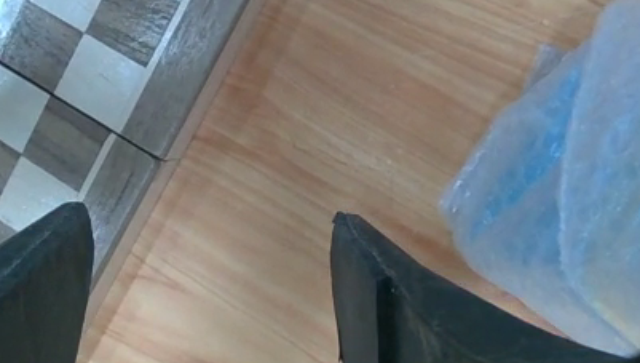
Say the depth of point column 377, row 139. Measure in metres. 0.285 metres
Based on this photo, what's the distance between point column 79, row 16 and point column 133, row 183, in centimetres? 7.2 centimetres
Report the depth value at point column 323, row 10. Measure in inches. 11.2 inches
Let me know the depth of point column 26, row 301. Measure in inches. 3.9 inches
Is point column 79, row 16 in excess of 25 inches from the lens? No
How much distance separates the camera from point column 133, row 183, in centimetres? 27.1 centimetres
